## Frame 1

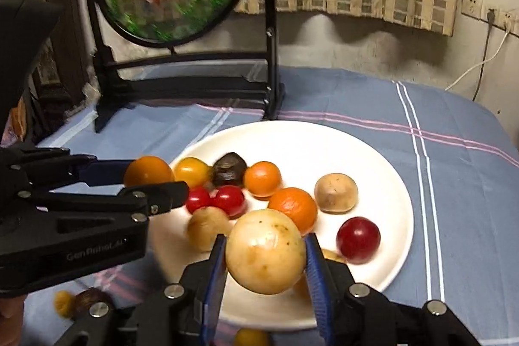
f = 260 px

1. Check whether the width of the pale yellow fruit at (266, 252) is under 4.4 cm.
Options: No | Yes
Yes
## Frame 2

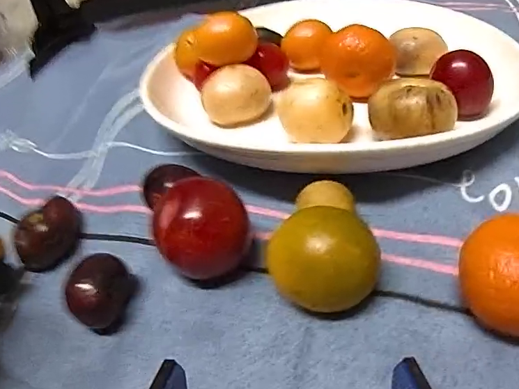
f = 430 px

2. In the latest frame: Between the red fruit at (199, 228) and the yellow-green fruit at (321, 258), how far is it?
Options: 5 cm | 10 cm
5 cm
